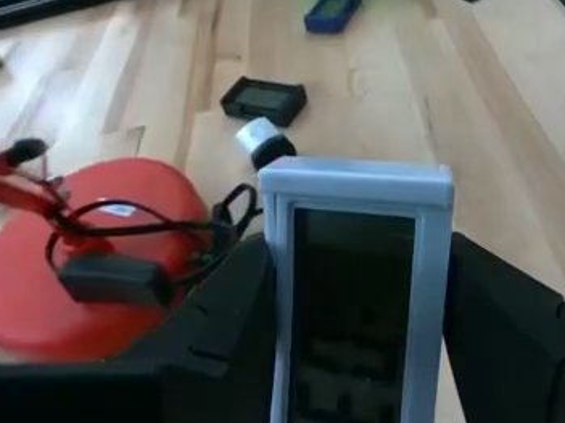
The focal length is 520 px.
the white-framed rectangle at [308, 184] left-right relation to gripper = left
